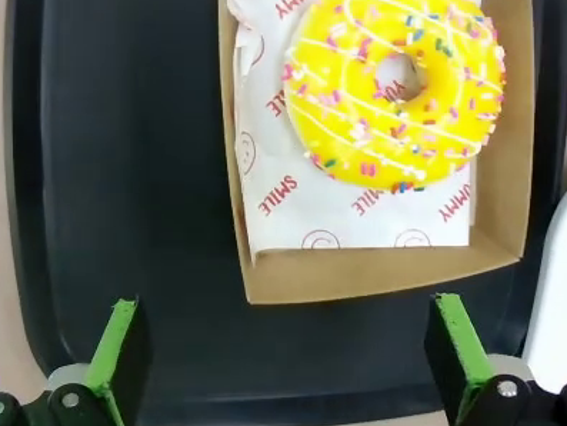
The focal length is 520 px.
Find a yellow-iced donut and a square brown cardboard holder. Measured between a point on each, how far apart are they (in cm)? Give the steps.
Yellow-iced donut: at (370, 142), depth ≈ 20.7 cm
Square brown cardboard holder: at (297, 275), depth ≈ 22.3 cm
Offset in the image plane ≈ 6.6 cm
Depth offset = 22.3 − 20.7 = 1.6 cm
Total distance = √(offset in the image plane² + depth offset²) = √(6.6² + 1.6²) = 6.8 cm
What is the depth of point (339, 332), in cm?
25.5
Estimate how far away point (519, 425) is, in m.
0.086
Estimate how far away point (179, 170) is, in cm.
22.6
